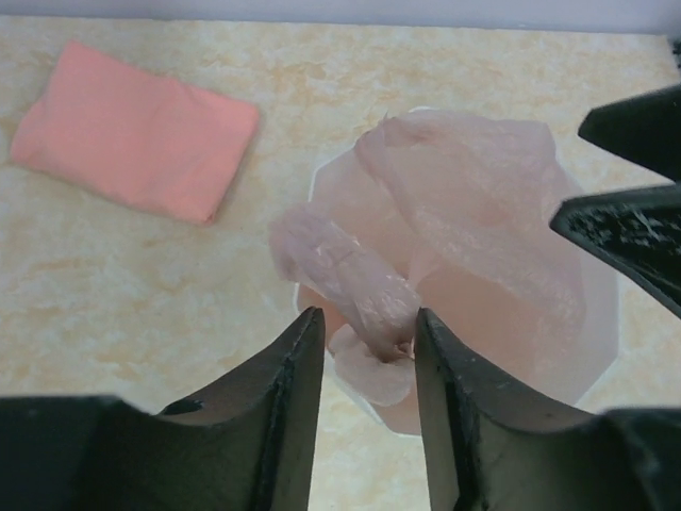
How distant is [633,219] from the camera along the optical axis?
12.5 centimetres

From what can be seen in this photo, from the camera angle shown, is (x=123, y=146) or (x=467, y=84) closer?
(x=123, y=146)

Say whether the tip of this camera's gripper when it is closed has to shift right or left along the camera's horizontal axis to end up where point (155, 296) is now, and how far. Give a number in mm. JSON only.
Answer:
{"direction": "left", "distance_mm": 215}

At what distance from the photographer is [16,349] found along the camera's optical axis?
1.608 ft

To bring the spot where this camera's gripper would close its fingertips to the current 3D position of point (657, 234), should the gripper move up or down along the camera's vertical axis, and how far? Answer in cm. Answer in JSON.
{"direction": "up", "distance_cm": 2.5}

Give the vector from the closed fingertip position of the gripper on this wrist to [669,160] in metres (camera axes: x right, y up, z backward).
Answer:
(0.118, 0.056, -0.020)

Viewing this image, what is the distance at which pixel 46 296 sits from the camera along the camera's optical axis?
0.51 meters

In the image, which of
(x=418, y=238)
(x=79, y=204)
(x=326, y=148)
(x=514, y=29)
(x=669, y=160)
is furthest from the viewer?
(x=514, y=29)

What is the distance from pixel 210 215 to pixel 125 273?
0.11m

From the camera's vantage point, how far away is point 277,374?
0.307ft

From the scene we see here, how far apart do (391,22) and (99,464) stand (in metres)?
0.75

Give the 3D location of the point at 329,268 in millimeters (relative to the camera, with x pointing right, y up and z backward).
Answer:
(-4, -5, -165)

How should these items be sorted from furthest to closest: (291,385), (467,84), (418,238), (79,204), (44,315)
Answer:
(467,84)
(79,204)
(44,315)
(418,238)
(291,385)

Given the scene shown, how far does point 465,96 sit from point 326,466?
0.67m

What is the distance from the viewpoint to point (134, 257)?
534 mm

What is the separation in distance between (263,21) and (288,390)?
0.67 metres

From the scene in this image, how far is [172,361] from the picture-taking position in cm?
51.0

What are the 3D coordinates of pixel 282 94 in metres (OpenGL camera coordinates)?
(-0.077, 0.216, -0.621)

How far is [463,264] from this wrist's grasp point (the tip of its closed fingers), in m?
0.10

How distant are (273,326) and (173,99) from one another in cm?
29.5

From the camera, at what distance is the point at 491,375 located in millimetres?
90

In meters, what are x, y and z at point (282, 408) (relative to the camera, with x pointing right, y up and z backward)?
(-0.009, -0.024, -0.074)

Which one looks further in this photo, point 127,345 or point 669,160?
point 127,345

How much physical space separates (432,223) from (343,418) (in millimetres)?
354

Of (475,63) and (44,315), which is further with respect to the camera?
(475,63)

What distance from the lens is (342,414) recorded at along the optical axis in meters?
0.52

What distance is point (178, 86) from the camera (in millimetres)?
565
